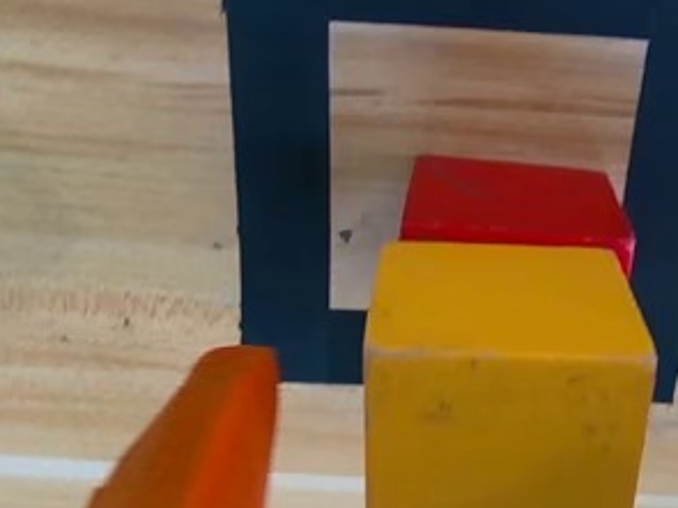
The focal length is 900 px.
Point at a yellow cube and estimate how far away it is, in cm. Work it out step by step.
Pixel: (509, 355)
Edges: (366, 408), (646, 418)
Size in pixels = sqrt((646 - 366)^2 + (418 - 408)^2) = 280 px
Physical size: about 3.8 cm
Distance = focal length * physical size / size in pixels = 900 * 3.8 / 280 = 12.2 cm
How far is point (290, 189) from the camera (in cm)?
19.0
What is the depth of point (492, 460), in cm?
12.6
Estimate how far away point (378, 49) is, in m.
0.176
